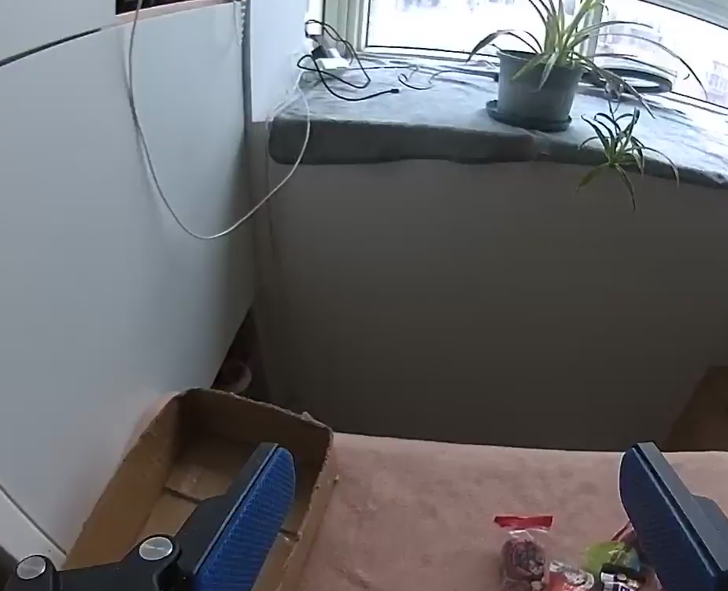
For the spot at pixel (286, 575) versus the spot at pixel (293, 27), the deeper object is the spot at pixel (293, 27).
The camera is separated from the spot at pixel (464, 436) by 1086 mm.
The distance separating the spot at pixel (690, 212) and the spot at pixel (293, 27) is roughly 801 mm.
